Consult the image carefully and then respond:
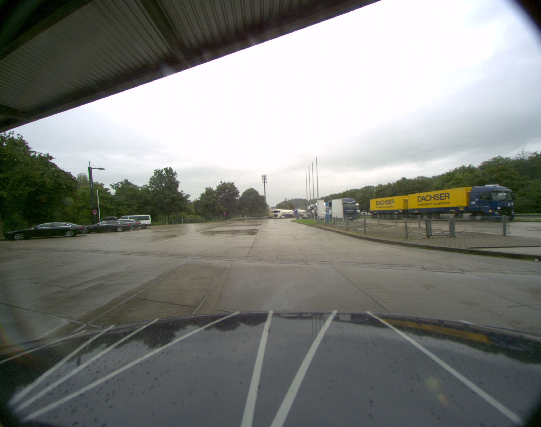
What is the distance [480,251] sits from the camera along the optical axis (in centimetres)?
637

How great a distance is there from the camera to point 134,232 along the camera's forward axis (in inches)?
853

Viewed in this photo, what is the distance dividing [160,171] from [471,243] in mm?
49192

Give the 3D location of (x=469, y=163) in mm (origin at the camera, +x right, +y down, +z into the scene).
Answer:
(40619, -10583, 38971)

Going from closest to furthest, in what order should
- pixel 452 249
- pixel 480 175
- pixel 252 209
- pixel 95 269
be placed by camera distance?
pixel 95 269 < pixel 452 249 < pixel 480 175 < pixel 252 209

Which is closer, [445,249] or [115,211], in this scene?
[445,249]

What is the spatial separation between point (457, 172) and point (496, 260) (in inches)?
1949

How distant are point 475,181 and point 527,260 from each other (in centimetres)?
4342

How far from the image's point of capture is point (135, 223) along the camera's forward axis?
25.4 metres

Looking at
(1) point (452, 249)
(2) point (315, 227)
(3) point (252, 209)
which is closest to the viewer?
(1) point (452, 249)

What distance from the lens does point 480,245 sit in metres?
7.35

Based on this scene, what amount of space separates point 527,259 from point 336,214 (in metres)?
19.0

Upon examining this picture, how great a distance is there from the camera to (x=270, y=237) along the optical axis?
13.2 metres

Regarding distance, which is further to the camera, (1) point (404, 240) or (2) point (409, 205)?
(2) point (409, 205)

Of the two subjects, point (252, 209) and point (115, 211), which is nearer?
point (115, 211)

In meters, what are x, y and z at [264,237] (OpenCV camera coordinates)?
(-0.45, 1.54, 13.06)

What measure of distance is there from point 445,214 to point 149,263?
31.7m

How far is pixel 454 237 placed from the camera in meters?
8.83

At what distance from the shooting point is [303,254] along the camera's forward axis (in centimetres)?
759

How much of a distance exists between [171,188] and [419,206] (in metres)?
46.8

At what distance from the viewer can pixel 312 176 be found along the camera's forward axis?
31353mm

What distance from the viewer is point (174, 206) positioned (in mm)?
42524

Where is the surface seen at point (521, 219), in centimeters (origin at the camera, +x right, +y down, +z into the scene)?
(2771, 44, 2103)
